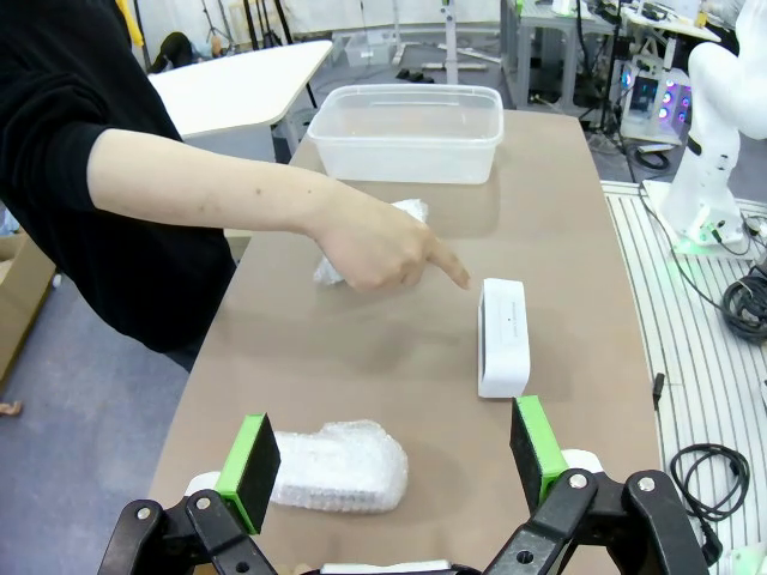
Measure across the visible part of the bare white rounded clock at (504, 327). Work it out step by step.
Physical span ≈ 13.9 cm
Edge pixels: (504, 279), (504, 398)
Span in the image = 398 - 279 = 119 px
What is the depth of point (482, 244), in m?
0.640
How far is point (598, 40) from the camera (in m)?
2.093
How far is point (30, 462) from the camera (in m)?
1.394
